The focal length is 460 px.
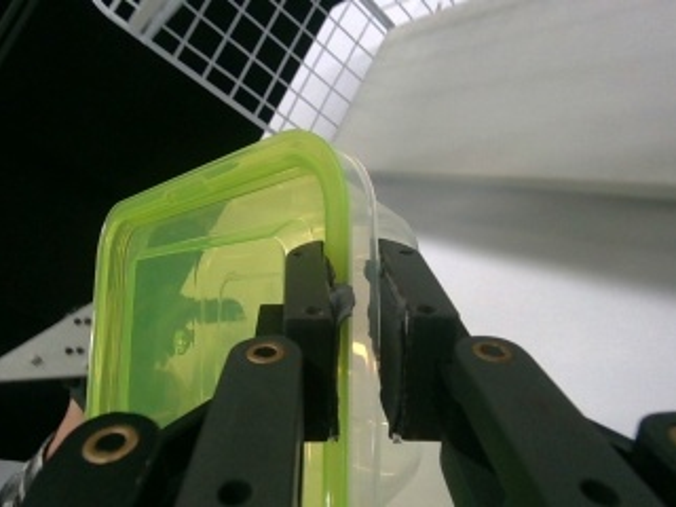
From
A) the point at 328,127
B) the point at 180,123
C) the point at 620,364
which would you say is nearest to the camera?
the point at 620,364

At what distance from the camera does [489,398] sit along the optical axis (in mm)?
63

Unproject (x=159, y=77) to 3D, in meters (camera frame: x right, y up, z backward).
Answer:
(-0.444, 0.438, -1.108)

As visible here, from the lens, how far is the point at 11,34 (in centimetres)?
90.6

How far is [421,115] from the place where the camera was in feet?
1.093

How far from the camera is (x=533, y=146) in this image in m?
0.249

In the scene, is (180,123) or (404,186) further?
(180,123)

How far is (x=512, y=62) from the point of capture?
28.9 cm

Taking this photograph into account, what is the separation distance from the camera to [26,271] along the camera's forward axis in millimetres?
1042

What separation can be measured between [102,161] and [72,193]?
104 mm

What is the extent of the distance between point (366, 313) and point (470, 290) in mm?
173

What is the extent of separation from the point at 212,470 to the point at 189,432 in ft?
0.052

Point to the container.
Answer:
(222,263)

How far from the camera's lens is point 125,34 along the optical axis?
1.046 m

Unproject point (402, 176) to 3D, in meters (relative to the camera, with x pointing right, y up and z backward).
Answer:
(0.045, 0.054, -0.326)

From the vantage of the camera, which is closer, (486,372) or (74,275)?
(486,372)

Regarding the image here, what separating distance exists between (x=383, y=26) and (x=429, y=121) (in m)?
0.169

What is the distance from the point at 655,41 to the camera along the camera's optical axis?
22.4cm
